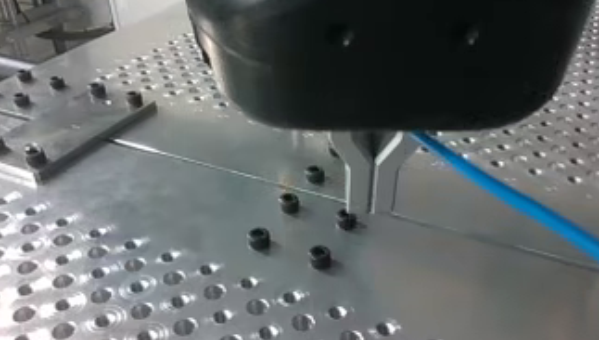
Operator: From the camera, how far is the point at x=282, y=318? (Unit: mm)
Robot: 218 mm
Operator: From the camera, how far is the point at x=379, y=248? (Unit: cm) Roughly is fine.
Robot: 25 cm
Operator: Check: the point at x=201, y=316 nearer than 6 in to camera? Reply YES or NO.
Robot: NO
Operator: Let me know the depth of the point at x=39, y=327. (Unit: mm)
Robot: 218 mm
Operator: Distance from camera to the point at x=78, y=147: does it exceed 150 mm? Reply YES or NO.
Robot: YES
